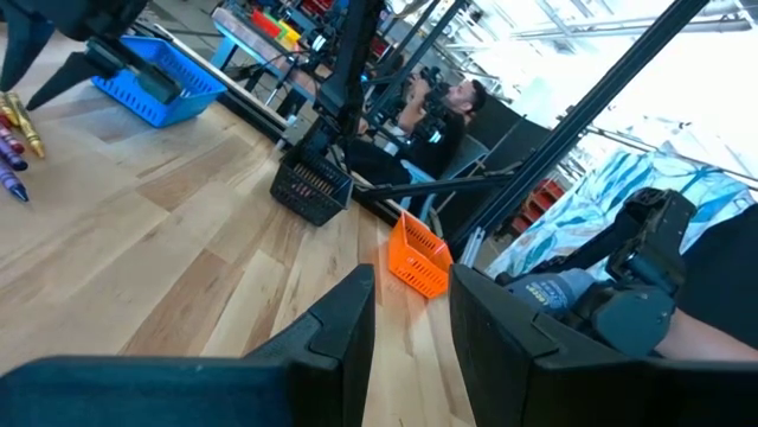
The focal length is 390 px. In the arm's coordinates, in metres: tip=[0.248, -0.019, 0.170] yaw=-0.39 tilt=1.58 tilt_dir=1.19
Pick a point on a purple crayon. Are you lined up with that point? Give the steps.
Purple crayon: pixel (19, 164)
Spot straight below the gripper: below the picture
Gap right in the picture: about -0.225 m
Gap up in the picture: about 0.187 m
Picture right, in the arm's axes = (cos(yaw), sin(yaw)) = (cos(-0.39), sin(-0.39)) = (0.925, -0.380)
Picture up, in the arm's axes = (-sin(yaw), cos(yaw)) = (0.380, 0.925)
Move = gap right * picture right + gap up * picture up = -0.225 * (0.925, -0.380) + 0.187 * (0.380, 0.925) = (-0.137, 0.258) m
Goal = tip + move = (0.248, -0.019) + (-0.137, 0.258) = (0.111, 0.239) m
Distance to move = sqrt((-0.137)^2 + 0.258^2) = 0.292 m
Lined up (within 0.02 m)? 0.292 >= 0.02, so no
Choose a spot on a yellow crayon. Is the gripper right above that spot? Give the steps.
Yellow crayon: pixel (25, 122)
Spot straight below the gripper: below the picture
Gap right in the picture: about -0.266 m
Gap up in the picture: about 0.238 m
Picture right, in the arm's axes = (cos(yaw), sin(yaw)) = (cos(-0.39), sin(-0.39)) = (0.925, -0.380)
Picture up, in the arm's axes = (-sin(yaw), cos(yaw)) = (0.380, 0.925)
Move = gap right * picture right + gap up * picture up = -0.266 * (0.925, -0.380) + 0.238 * (0.380, 0.925) = (-0.156, 0.321) m
Goal = tip + move = (0.248, -0.019) + (-0.156, 0.321) = (0.092, 0.302) m
Distance to move = sqrt((-0.156)^2 + 0.321^2) = 0.357 m
Lined up (within 0.02 m)? 0.357 >= 0.02, so no
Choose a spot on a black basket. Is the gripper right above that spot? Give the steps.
Black basket: pixel (312, 187)
Spot straight below the gripper: below the picture
Gap right in the picture: about -0.036 m
Gap up in the picture: about 0.413 m
Picture right, in the arm's axes = (cos(yaw), sin(yaw)) = (cos(-0.39), sin(-0.39)) = (0.925, -0.380)
Picture up, in the arm's axes = (-sin(yaw), cos(yaw)) = (0.380, 0.925)
Move = gap right * picture right + gap up * picture up = -0.036 * (0.925, -0.380) + 0.413 * (0.380, 0.925) = (0.124, 0.396) m
Goal = tip + move = (0.248, -0.019) + (0.124, 0.396) = (0.372, 0.377) m
Distance to move = sqrt(0.124^2 + 0.396^2) = 0.415 m
Lined up (within 0.02 m)? 0.415 >= 0.02, so no
